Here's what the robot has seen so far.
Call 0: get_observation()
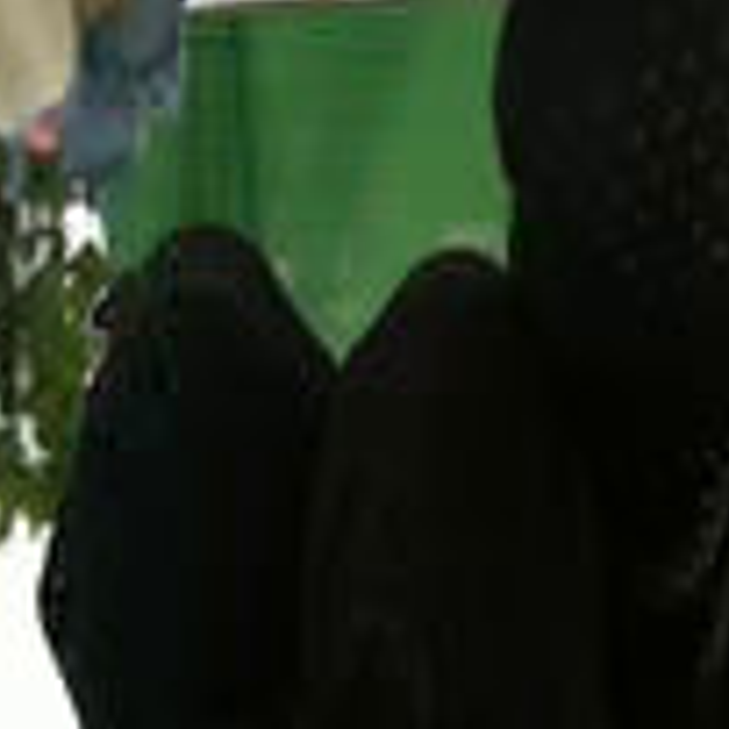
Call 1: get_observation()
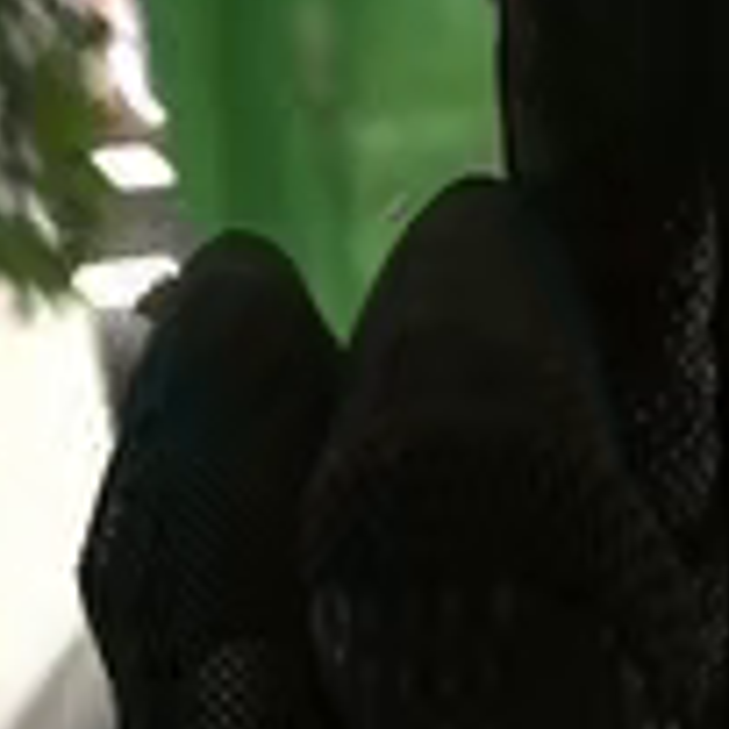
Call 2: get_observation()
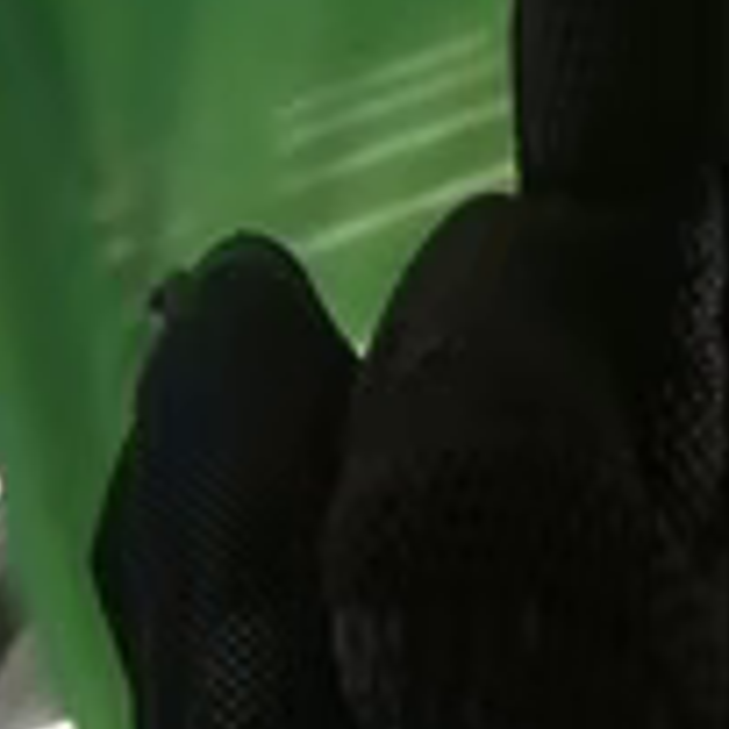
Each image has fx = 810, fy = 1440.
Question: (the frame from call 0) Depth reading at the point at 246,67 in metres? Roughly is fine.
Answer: 1.4

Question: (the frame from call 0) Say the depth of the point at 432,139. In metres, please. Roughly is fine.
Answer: 1.4

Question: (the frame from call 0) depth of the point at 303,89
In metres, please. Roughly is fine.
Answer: 1.4

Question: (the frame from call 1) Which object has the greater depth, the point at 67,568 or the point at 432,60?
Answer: point at 67,568

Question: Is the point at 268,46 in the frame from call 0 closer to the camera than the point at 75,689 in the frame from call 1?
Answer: Yep

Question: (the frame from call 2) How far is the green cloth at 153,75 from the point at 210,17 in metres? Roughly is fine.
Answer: 0.1

